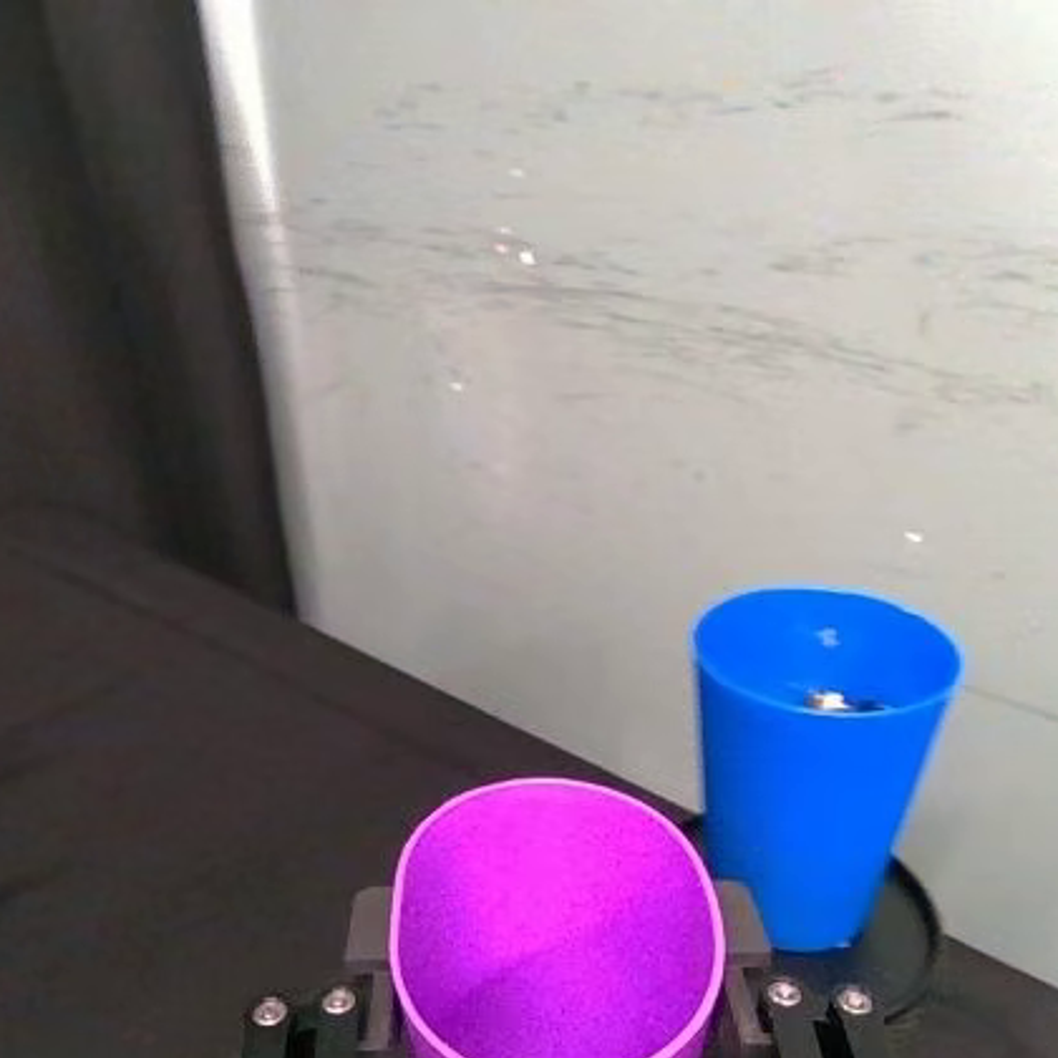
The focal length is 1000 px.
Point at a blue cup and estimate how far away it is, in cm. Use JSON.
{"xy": [822, 756], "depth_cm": 22.0}
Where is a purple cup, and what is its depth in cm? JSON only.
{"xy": [557, 973], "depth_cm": 17.3}
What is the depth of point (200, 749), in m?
0.515
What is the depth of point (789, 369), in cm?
62.2
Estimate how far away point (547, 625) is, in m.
0.878
